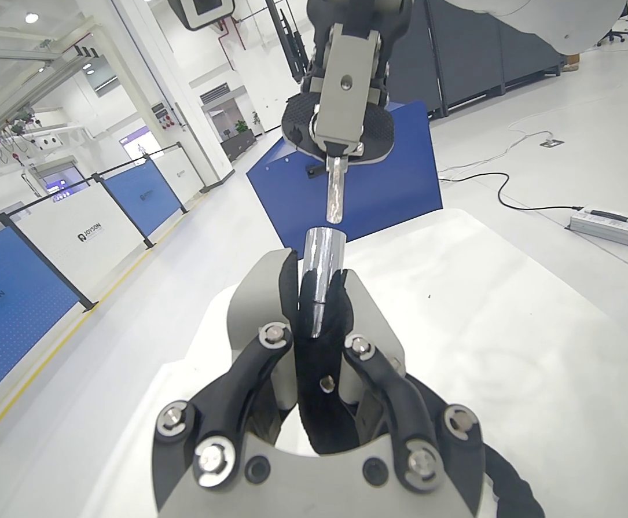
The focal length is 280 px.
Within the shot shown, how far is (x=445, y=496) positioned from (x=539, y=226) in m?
1.688

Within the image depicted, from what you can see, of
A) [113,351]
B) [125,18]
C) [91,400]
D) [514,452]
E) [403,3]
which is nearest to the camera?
[403,3]

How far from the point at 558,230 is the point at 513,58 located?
335.9cm

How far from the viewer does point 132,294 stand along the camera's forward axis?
2.770 m

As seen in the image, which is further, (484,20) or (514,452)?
(484,20)

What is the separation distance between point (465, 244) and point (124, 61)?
6337 millimetres

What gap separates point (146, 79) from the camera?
15.927 feet

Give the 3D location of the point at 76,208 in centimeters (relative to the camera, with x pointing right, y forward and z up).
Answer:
(-280.8, 322.2, 60.8)

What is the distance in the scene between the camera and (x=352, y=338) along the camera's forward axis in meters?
0.090

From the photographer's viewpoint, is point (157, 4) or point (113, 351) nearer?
point (113, 351)

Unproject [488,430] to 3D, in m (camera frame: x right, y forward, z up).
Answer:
(0.157, 0.230, -0.154)

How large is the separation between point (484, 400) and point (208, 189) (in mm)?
6821

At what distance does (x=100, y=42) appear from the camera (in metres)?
4.361

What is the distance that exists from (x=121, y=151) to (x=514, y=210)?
21.850 ft

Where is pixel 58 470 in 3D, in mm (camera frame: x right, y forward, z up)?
(-1227, 1165, -1005)

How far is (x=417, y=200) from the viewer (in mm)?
643

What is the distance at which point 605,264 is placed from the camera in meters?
0.992

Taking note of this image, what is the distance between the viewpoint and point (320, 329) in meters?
0.112

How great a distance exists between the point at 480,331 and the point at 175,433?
1.136ft

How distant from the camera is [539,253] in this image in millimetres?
1178

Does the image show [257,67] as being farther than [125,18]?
Yes

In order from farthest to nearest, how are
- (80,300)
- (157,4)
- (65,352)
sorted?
(157,4) → (80,300) → (65,352)

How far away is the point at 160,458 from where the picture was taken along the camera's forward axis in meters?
0.061
